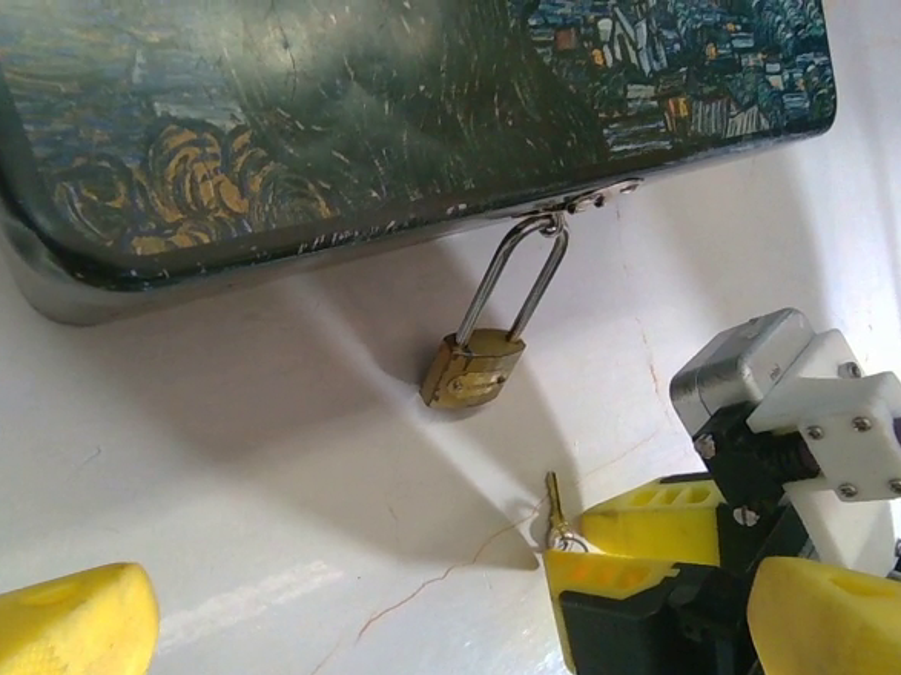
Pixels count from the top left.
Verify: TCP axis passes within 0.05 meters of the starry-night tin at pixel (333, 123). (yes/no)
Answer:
No
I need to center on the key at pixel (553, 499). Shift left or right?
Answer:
Right
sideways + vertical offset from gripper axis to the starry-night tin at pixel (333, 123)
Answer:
Left 1.9 centimeters, up 6.5 centimeters
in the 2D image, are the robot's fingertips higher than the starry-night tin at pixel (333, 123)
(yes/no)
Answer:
No
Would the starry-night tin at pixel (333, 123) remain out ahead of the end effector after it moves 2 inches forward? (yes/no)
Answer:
No
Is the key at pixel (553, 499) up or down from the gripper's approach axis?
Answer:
Down
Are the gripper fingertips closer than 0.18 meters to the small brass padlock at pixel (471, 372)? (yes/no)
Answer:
Yes
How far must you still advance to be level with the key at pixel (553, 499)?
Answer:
12.4 centimeters
